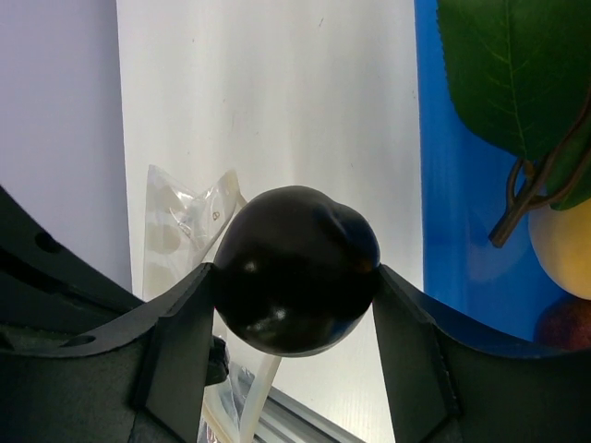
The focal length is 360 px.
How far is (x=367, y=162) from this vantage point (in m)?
0.312

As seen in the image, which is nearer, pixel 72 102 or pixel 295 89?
pixel 295 89

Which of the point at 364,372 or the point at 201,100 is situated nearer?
the point at 364,372

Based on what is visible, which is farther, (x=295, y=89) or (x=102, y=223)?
(x=102, y=223)

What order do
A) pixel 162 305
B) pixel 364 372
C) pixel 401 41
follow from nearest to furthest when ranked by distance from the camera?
pixel 162 305, pixel 401 41, pixel 364 372

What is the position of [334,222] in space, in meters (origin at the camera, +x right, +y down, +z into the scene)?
(0.012, -0.001, 0.123)

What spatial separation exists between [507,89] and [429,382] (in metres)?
0.087

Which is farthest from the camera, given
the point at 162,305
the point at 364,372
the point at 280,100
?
the point at 280,100

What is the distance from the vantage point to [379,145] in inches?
11.88

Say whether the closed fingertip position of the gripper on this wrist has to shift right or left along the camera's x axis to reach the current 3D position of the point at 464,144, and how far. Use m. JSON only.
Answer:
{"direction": "right", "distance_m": 0.066}

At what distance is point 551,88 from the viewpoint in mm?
100

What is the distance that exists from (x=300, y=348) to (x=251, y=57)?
359mm

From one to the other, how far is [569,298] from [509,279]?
0.051m

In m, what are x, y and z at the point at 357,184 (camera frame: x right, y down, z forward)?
(0.052, -0.037, 0.320)

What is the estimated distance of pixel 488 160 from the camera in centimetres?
14.6

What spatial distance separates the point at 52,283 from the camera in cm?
12.0

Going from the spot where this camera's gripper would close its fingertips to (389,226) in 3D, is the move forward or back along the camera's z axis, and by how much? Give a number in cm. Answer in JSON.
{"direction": "forward", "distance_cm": 15.4}

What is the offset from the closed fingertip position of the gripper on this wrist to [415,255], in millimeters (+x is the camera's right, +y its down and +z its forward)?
(95, 4, 141)

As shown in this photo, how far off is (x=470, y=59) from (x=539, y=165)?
0.058 metres

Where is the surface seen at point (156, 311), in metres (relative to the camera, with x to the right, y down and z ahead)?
(-0.037, 0.022, 0.094)

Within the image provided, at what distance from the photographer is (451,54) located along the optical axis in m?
0.112

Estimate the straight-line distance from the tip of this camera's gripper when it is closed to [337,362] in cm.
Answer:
24.6

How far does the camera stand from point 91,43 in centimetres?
64.2

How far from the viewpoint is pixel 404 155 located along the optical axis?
0.941ft

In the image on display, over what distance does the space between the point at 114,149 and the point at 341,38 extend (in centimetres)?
54.3

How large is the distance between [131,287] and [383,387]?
0.591 m

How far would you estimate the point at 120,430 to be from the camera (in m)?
0.068
